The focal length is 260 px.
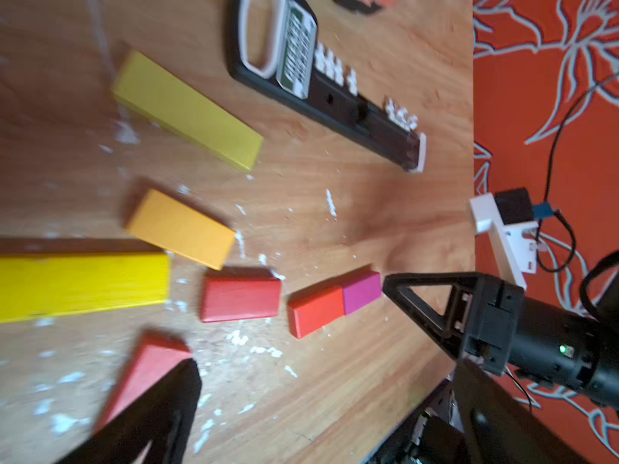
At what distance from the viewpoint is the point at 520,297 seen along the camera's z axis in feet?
0.66

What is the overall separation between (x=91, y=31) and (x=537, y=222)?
0.38 meters

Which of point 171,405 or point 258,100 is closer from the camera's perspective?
point 171,405

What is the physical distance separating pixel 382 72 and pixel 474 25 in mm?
399

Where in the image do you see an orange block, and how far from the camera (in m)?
(182, 229), 0.176 m

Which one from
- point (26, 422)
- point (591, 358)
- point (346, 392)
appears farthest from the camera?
point (346, 392)

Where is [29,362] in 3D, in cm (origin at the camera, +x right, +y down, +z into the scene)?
(-14.9, 6.5, 15.0)

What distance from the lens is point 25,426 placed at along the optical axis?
0.15 m

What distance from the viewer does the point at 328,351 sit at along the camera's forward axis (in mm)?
279

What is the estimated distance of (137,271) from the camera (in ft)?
0.54

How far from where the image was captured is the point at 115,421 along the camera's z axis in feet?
0.23

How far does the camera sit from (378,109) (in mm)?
268

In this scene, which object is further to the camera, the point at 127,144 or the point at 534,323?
the point at 534,323

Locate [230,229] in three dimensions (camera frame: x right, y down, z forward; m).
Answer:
(-0.057, -0.002, 0.194)

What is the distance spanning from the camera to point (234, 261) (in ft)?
0.70

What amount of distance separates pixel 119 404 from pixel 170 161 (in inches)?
5.62

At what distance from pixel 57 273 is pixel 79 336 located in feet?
0.14

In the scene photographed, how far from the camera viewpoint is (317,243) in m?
0.26

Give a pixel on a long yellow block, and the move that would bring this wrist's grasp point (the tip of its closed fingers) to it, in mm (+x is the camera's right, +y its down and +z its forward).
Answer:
[50, 287], offset (-138, -21, 46)
